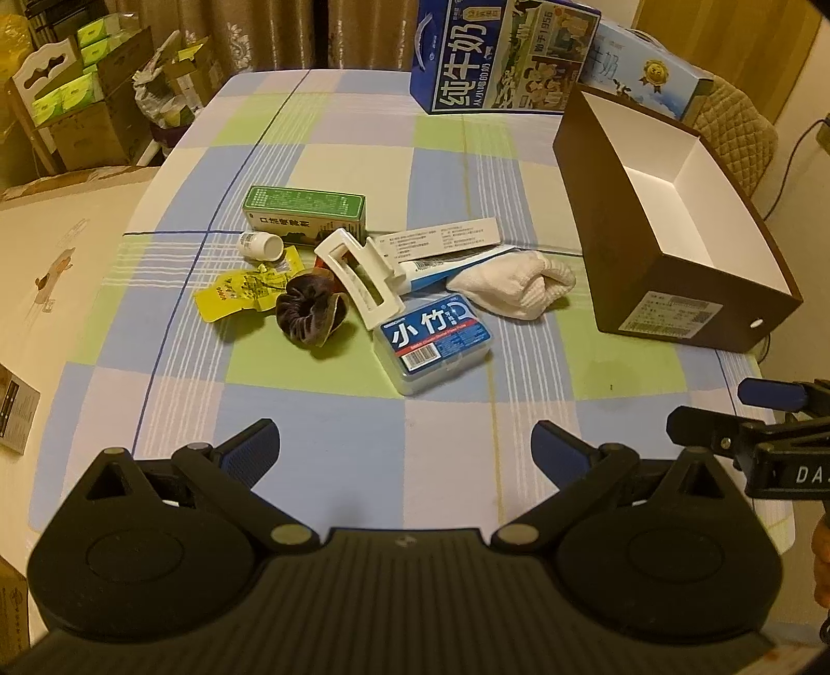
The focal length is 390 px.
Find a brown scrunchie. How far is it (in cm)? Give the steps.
Position in the image: (309, 316)
Opposite edges: (283, 334), (339, 280)
Apparent span = sqrt((339 - 283)^2 + (334 - 280)^2) = 78 px
True span: about 6.4 cm
Distance from the camera = focal length * true span / apparent span = 390 * 6.4 / 78 = 32.0 cm
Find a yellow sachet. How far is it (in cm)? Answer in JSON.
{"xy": [235, 293], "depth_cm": 31.0}
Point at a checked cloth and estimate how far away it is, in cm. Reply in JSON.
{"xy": [364, 416], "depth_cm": 29.2}
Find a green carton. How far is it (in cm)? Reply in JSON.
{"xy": [305, 215], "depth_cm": 33.3}
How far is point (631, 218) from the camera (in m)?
0.298
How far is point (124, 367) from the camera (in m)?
0.287
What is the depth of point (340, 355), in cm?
31.7
